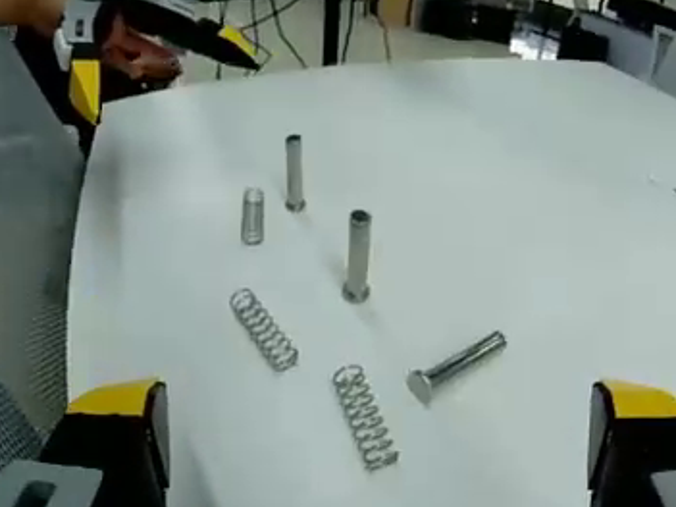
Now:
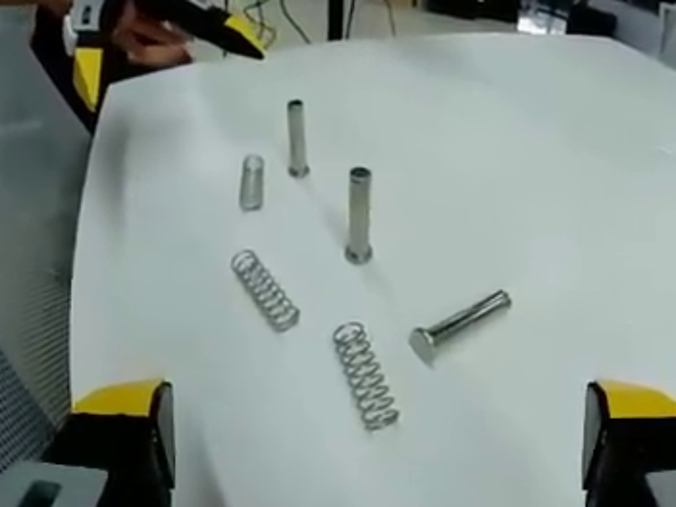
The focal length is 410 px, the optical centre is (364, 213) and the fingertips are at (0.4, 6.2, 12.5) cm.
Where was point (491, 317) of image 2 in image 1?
[487, 358]
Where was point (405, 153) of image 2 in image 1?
[401, 187]
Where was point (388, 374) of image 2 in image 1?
[386, 416]
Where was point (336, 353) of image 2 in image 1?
[335, 395]
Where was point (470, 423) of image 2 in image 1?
[467, 462]
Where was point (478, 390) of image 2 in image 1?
[474, 431]
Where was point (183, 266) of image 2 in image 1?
[182, 302]
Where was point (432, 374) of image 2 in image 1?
[429, 416]
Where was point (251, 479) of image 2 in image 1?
out of view
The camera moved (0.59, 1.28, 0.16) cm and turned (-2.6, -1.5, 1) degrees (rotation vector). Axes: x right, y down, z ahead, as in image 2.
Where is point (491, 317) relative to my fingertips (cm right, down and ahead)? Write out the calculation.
In image 1: (487, 358)
Lens distortion: too large to triangulate
Depth by eye ≈ 20.9 cm
Right of the camera ≈ 6.8 cm
Down from the camera ≈ 5.6 cm
Offset = (right, down, depth) - fingertips = (6.8, 5.6, 20.9) - (0.4, 6.2, 12.5) = (6.4, -0.6, 8.4) cm
Between the fingers? no
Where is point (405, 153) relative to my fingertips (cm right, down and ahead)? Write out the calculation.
In image 1: (401, 187)
Lens distortion: too large to triangulate
Depth by eye ≈ 34.6 cm
Right of the camera = (x - centre x) × depth / focal length = (405 - 364) × 34.6 / 410 = 3.5 cm
Down from the camera = (y - centre y) × depth / focal length = (153 - 213) × 34.6 / 410 = -5.1 cm
Offset = (right, down, depth) - fingertips = (3.5, -5.1, 34.6) - (0.4, 6.2, 12.5) = (3.1, -11.3, 22.1) cm
Between the fingers? no
